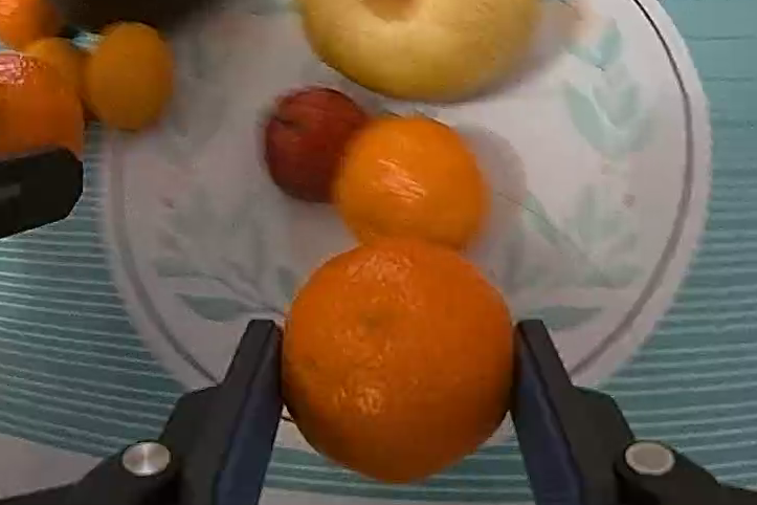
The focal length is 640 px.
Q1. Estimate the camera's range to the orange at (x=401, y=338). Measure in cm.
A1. 10.0cm.

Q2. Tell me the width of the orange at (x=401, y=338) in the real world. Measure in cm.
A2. 3.9cm wide.

